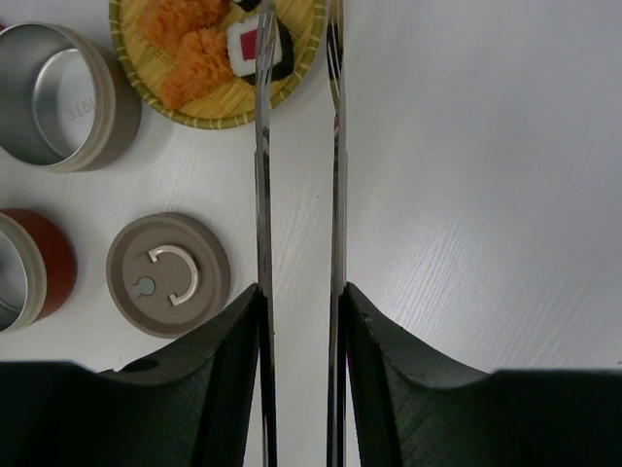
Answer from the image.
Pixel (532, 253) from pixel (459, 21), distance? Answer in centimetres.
~18.9 cm
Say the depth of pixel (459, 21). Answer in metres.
~0.285 m
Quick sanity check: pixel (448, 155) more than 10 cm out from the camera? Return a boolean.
true
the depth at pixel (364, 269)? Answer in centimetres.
~33.0 cm
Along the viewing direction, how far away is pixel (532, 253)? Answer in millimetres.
~304 mm
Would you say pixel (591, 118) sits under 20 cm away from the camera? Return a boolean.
false
